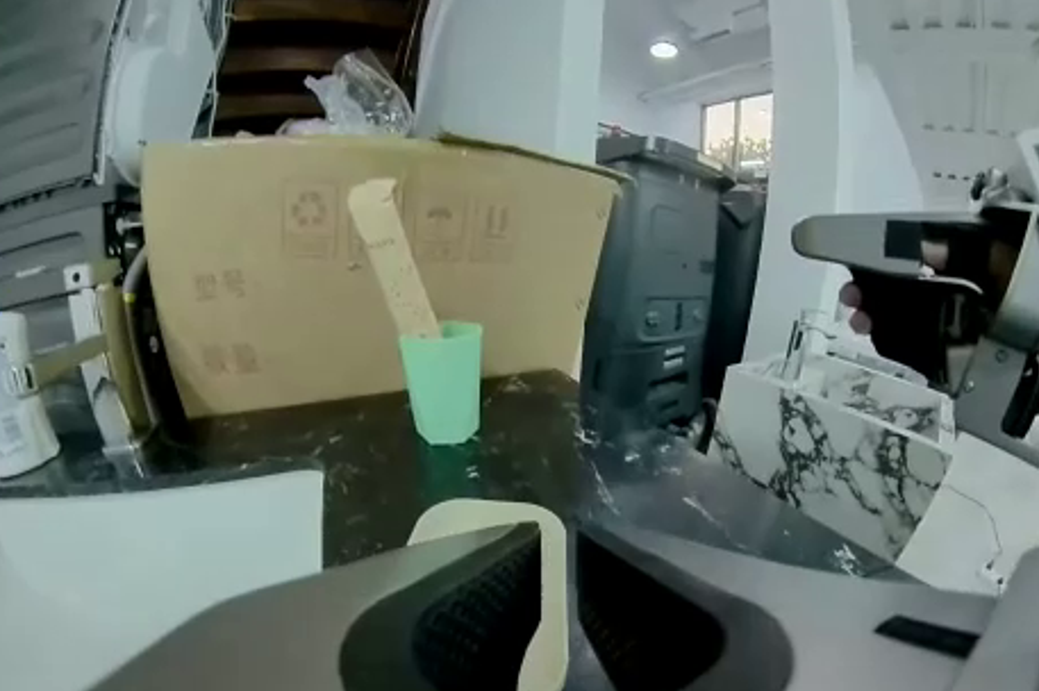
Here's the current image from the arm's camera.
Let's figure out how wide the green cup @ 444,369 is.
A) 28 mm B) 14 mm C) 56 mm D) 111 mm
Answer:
C) 56 mm
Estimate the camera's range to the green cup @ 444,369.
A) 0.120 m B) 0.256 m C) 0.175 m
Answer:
B) 0.256 m
